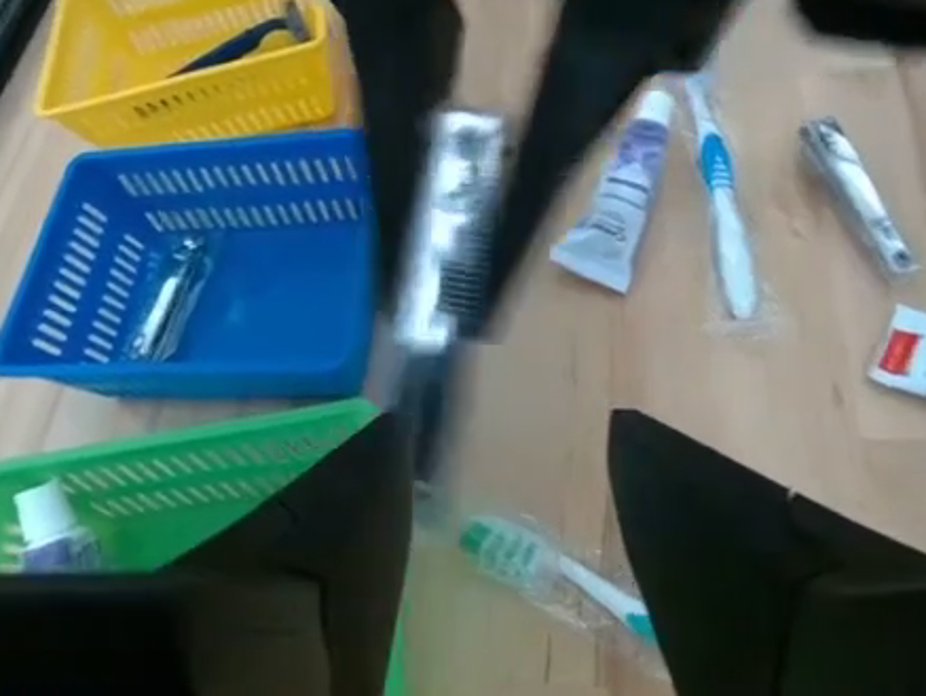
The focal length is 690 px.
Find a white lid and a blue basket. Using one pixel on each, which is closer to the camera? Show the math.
White lid: at (47, 519), depth ≈ 24.1 cm
Blue basket: at (267, 193), depth ≈ 32.5 cm
Depths: 24.1 < 32.5
Closer: white lid
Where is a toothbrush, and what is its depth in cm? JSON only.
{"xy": [512, 553], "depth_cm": 24.6}
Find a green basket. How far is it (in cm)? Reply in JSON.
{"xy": [163, 487], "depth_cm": 26.1}
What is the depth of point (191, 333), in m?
0.325
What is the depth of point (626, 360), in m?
0.284
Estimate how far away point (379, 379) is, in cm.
29.9
